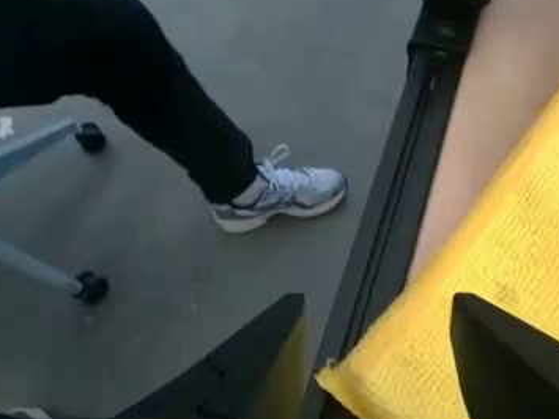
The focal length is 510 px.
Q1. Range to the point at (307, 82)? Answer in cm. Format: JSON
A1. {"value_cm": 121.3}

Q2. Estimate the true distance between the point at (120, 271) and the point at (230, 66). Answer in cm. Format: JSON
A2. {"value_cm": 55.0}

Q3. What's the camera depth reading for the point at (120, 271)? Answer in cm. Format: JSON
A3. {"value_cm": 106.6}

Q4. Estimate the distance from the camera to the point at (282, 367). Answer in cm. Format: JSON
A4. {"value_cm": 8.0}

